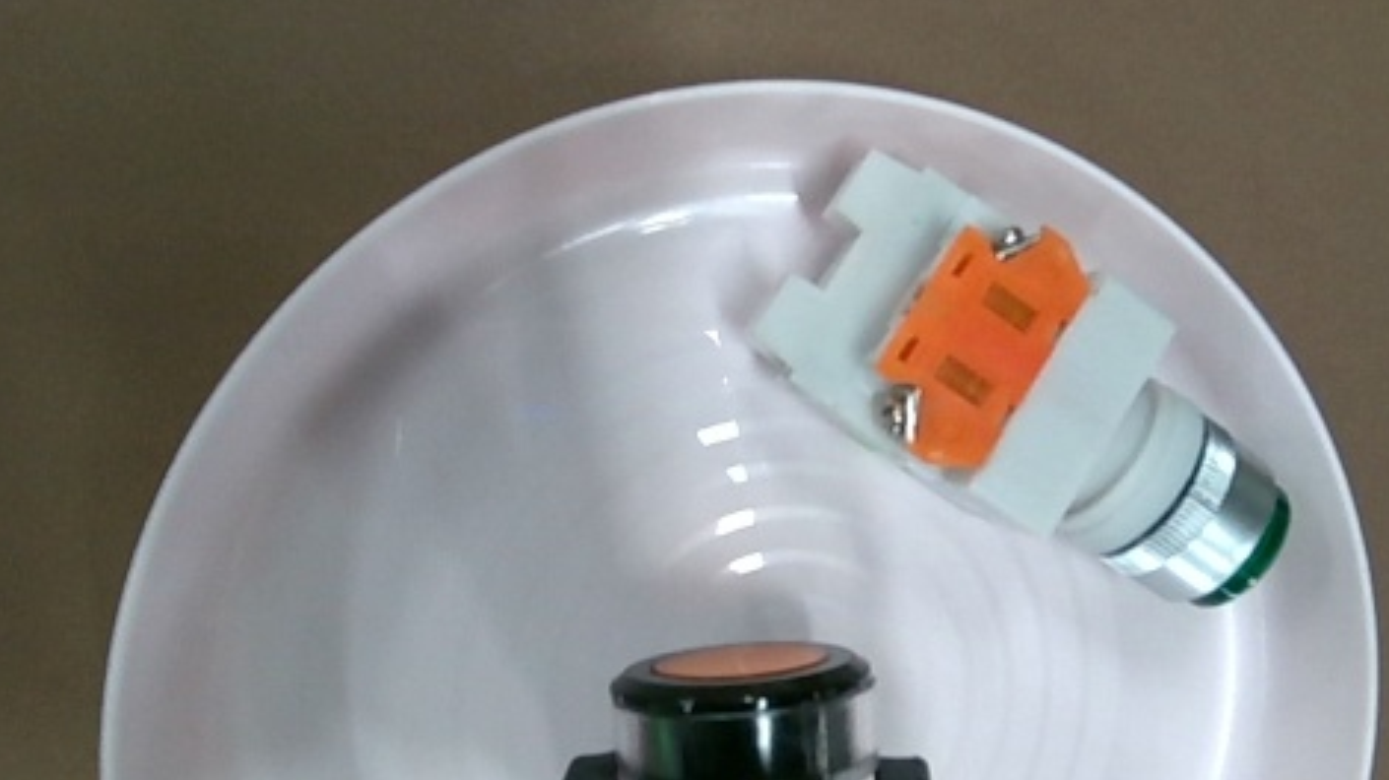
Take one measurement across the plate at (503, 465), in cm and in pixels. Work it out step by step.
Real span ≈ 17.5 cm
Edge pixels: (145, 529), (1357, 526)
Apparent span = √((1357 − 145)² + (529 − 526)²) = 1212 px
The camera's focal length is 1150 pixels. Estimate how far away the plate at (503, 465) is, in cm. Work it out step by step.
Depth = focal length × real span ÷ apparent span = 1150 × 17.5 ÷ 1212 = 16.6 cm
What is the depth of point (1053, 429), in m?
0.157
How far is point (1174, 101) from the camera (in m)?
0.191
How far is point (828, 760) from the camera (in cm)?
13.6
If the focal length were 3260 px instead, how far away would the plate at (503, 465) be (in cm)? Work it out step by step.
Depth = focal length × real span ÷ apparent span = 3260 × 17.5 ÷ 1212 = 47.1 cm
